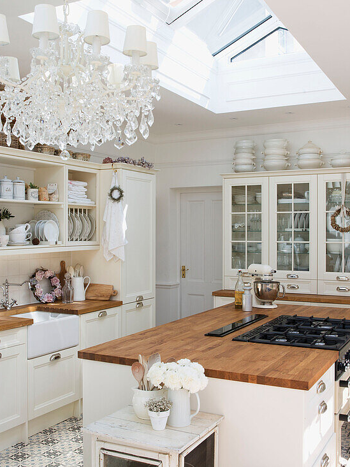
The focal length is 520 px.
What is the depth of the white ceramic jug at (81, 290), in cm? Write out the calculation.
Edge pixels: (80, 276), (80, 301)
Actual size ≈ 23.6 cm
Apparent size = 301 - 276 = 25 px
Distance from the camera = focal length * actual size / apparent size = 520 * 23.6 / 25 = 490.9 cm
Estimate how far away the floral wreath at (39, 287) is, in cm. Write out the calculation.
Edge pixels: (44, 268), (44, 303)
Actual size ≈ 31.8 cm
Apparent size = 303 - 268 = 35 px
Distance from the camera = focal length * actual size / apparent size = 520 * 31.8 / 35 = 472.5 cm
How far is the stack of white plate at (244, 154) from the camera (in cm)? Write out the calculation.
Edge pixels: (244, 139), (244, 172)
Actual size ≈ 36.4 cm
Apparent size = 172 - 139 = 33 px
Distance from the camera = focal length * actual size / apparent size = 520 * 36.4 / 33 = 573.6 cm
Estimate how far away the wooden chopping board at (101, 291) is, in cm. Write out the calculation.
Edge pixels: (86, 291), (117, 293)
Actual size ≈ 29.8 cm
Apparent size = sqrt((117 - 86)^2 + (293 - 291)^2) = 31 px
Distance from the camera = focal length * actual size / apparent size = 520 * 29.8 / 31 = 499.9 cm
